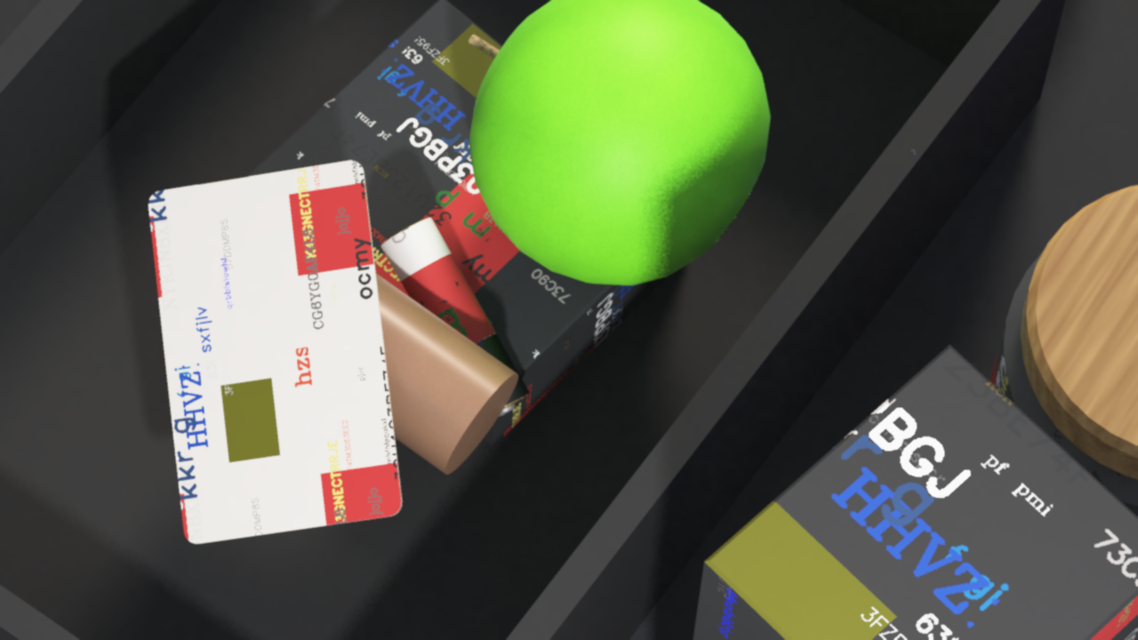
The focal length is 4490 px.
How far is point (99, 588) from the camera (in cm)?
111.6
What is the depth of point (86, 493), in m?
1.13
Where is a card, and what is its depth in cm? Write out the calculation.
Position in the image: (275, 353)
Endpoints: (253, 176), (294, 529)
Size in pixels = √((294 - 253)² + (529 - 176)²) = 355 px
Real size ≈ 8.6 cm
Depth = focal length · real size / size in pixels = 4490 · 8.6 / 355 = 108.8 cm
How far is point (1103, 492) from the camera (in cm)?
92.3
